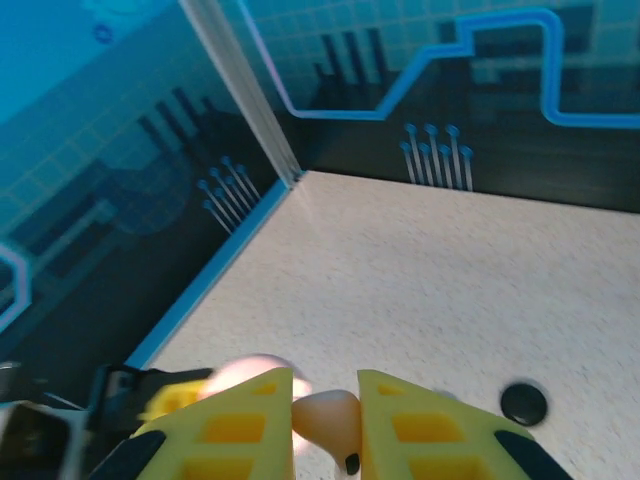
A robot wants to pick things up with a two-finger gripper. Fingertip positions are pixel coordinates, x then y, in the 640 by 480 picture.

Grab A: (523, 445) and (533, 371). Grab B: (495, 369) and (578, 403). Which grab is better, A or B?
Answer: A

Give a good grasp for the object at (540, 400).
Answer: [[491, 398], [557, 410]]

